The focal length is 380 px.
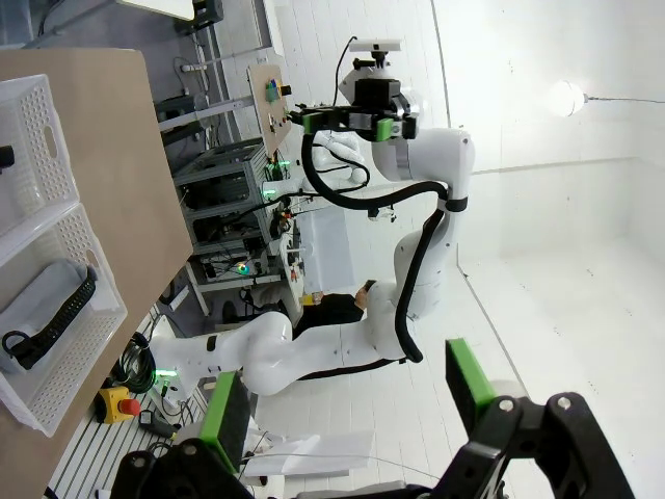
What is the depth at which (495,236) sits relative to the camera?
3.875 metres

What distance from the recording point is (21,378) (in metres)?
0.403

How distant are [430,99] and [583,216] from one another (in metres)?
2.244

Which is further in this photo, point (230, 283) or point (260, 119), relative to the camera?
point (230, 283)

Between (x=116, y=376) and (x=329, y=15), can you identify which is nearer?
(x=116, y=376)

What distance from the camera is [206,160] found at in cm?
264.7

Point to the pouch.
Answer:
(52,313)

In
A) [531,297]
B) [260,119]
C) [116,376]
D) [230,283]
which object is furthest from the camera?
[531,297]

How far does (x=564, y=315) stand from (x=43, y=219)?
3.618 m

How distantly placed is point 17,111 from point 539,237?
4472mm

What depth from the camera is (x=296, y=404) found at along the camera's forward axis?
2.901 m

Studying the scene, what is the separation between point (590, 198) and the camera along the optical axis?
3524mm

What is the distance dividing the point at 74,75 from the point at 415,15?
3.352m

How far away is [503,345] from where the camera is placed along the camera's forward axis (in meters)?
2.865

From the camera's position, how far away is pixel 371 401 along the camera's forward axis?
2755 millimetres

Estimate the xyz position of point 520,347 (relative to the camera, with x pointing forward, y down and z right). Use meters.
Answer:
(2.777, 0.747, 1.601)

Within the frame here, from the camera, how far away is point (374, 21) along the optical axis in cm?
304.1

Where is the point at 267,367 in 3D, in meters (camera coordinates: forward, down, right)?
(0.837, 0.254, -0.135)
